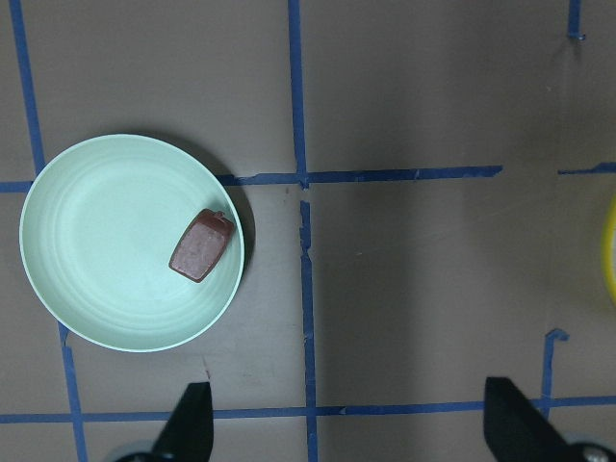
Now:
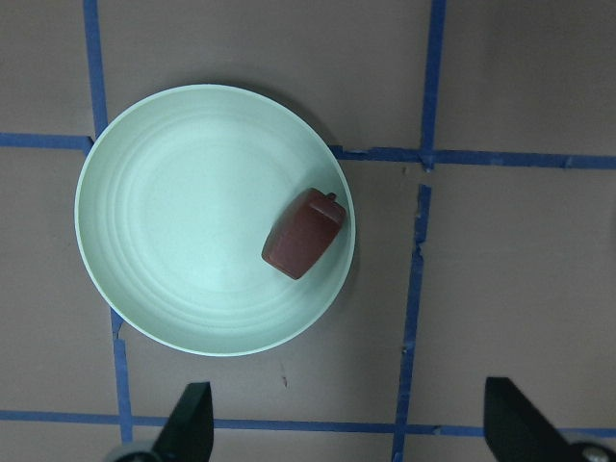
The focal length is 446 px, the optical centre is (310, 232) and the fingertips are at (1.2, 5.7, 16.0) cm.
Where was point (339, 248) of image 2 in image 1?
[235, 256]
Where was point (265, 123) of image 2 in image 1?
[167, 161]
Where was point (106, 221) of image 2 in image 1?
[48, 248]
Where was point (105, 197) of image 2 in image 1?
[46, 228]
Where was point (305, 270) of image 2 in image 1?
[204, 274]
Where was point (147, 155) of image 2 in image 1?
[77, 192]
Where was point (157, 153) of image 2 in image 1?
[85, 190]
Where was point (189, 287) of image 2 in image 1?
[119, 297]
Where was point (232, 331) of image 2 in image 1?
[157, 332]
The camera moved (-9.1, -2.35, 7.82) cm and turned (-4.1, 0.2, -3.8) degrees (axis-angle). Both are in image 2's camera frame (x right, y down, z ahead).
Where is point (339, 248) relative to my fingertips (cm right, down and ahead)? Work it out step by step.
Same point in image 1: (235, 256)
Lens distortion: small
With the camera's turn undone = (235, 256) rotated by (4.1, -0.2, 3.8) degrees = (233, 219)
Shift in x = 233 − 339 = -106 px
Pixels from centre = 233 − 310 = -77 px
Depth = (focal length × move right − pixels from centre × move ahead) ÷ shift = (446 × (-9.1) − (-77) × 7.82) ÷ (-106) = (-4058.6 − (-602.14)) ÷ (-106) = -3456.46 ÷ (-106) = 32.6 cm
Right of the camera = (x − centre x) × depth ÷ focal length = (339 − 310) × 32.6 ÷ 446 = 2.1 cm
Down from the camera = (y − centre y) × depth ÷ focal length = (248 − 232) × 32.6 ÷ 446 = 1.2 cm
From the fingertips = (right, down, depth) − fingertips = (2.1, 1.2, 32.6) − (1.2, 5.7, 16.0) = (0.9, -4.5, 16.6) cm
Between the fingers? no
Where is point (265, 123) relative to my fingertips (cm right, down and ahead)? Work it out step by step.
Same point in image 1: (167, 161)
Lens distortion: small
With the camera's turn undone = (167, 161) rotated by (4.1, -0.2, 3.8) degrees = (169, 118)
Shift in x = 169 − 265 = -96 px
Pixels from centre = 169 − 310 = -141 px
Depth = (focal length × move right − pixels from centre × move ahead) ÷ shift = (446 × (-9.1) − (-141) × 7.82) ÷ (-96) = (-4058.6 − (-1102.62)) ÷ (-96) = -2955.98 ÷ (-96) = 30.8 cm
Right of the camera = (x − centre x) × depth ÷ focal length = (265 − 310) × 30.8 ÷ 446 = -3.1 cm
Down from the camera = (y − centre y) × depth ÷ focal length = (123 − 232) × 30.8 ÷ 446 = -7.5 cm
From the fingertips = (right, down, depth) − fingertips = (-3.1, -7.5, 30.8) − (1.2, 5.7, 16.0) = (-4.3, -13.2, 14.8) cm
Between the fingers? no
